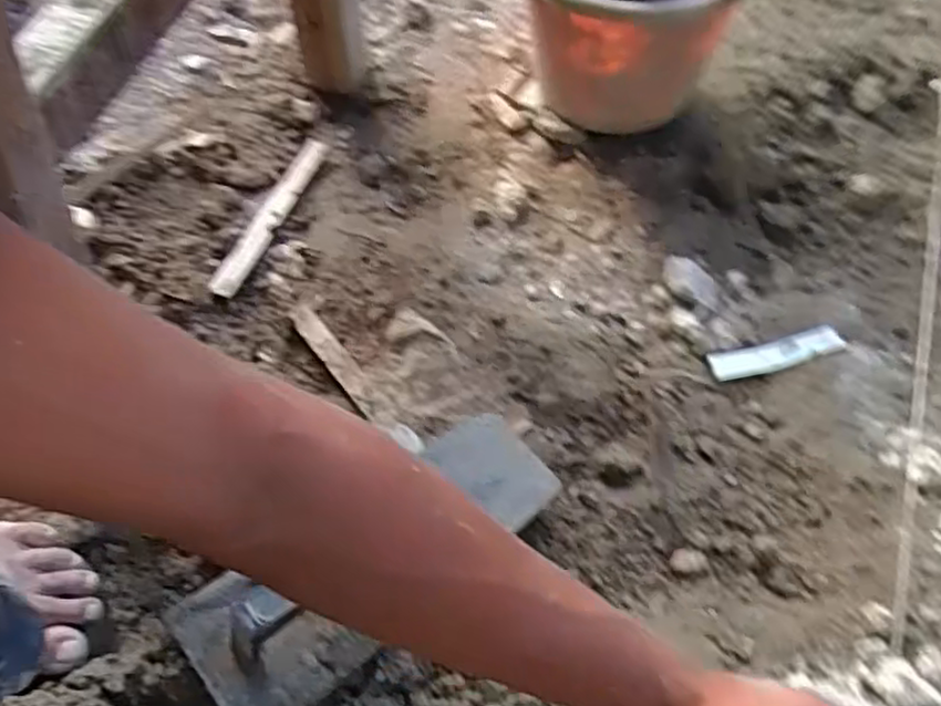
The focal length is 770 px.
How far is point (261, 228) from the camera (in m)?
0.725
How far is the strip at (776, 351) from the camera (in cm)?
67.2
